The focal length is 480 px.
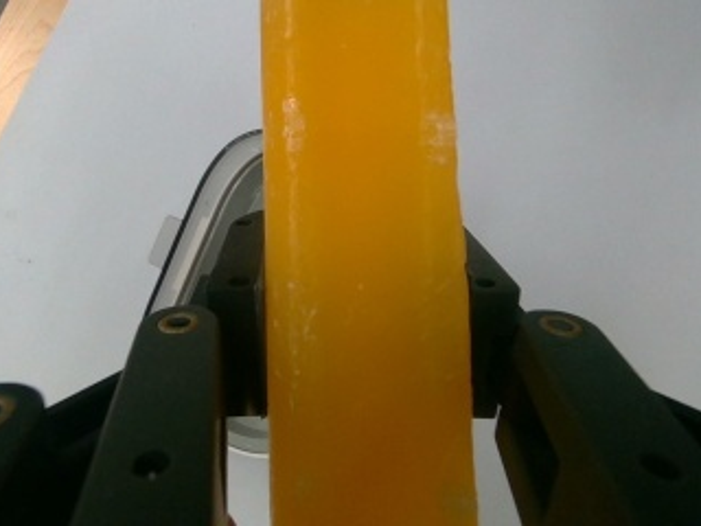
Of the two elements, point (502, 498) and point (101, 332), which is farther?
point (101, 332)

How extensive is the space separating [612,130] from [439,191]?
0.667ft

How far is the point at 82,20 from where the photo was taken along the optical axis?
0.275 metres

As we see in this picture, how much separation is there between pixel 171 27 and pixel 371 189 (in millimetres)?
253

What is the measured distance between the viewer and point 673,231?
0.758 feet

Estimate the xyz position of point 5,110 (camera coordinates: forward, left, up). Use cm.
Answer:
(29.3, 22.7, 10.0)

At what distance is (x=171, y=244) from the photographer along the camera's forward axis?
0.179 meters

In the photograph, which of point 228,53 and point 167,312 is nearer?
point 167,312

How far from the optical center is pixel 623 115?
0.241 meters

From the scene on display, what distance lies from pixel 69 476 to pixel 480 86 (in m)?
0.244

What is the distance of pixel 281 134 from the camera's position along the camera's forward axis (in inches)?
3.08

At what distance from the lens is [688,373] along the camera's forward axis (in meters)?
0.221

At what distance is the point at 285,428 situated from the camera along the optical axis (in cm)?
7.4

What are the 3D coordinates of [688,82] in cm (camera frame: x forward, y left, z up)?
(24.3, -16.3, 8.7)

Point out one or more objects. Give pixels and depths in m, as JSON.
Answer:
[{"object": "white bowl", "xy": [196, 220], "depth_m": 0.191}, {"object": "orange slab", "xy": [362, 272], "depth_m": 0.076}]

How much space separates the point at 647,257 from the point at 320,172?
0.208 metres

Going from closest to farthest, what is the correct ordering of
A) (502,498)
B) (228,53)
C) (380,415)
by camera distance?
(380,415)
(502,498)
(228,53)

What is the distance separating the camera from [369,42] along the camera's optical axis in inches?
3.16
